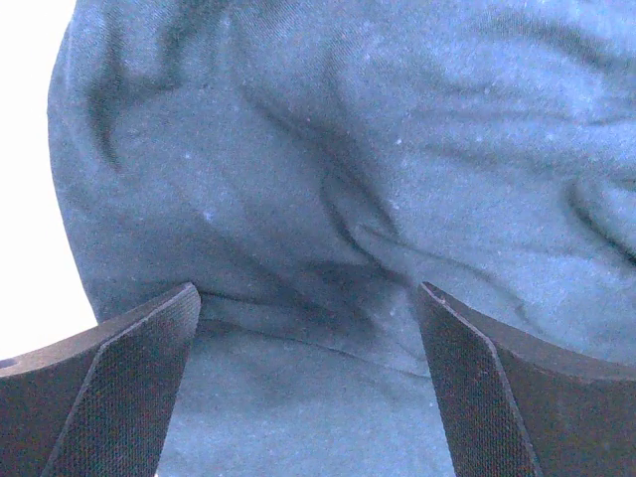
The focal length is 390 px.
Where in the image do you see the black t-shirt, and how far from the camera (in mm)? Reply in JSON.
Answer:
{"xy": [397, 149], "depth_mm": 139}

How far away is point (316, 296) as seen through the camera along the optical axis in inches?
6.40

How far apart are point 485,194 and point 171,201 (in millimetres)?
119

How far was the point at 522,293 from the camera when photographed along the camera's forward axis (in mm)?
167

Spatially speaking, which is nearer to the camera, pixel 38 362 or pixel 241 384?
pixel 38 362

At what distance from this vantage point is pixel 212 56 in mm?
128

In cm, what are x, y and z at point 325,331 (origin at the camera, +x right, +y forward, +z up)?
(0.2, 16.9, -3.8)

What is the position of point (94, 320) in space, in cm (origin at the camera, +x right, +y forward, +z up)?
(-8.7, 14.9, -3.0)

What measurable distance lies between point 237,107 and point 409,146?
0.06 meters

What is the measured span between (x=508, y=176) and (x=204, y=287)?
12.7 centimetres

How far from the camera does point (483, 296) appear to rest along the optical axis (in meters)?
0.17

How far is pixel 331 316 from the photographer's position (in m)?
0.17

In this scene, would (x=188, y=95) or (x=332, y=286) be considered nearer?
(x=188, y=95)

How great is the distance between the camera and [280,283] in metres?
0.16

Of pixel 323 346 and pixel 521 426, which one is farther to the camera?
pixel 323 346

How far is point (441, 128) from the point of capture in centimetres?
14.0

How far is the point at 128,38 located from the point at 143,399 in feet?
0.34

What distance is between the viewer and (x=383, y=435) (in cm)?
18.2
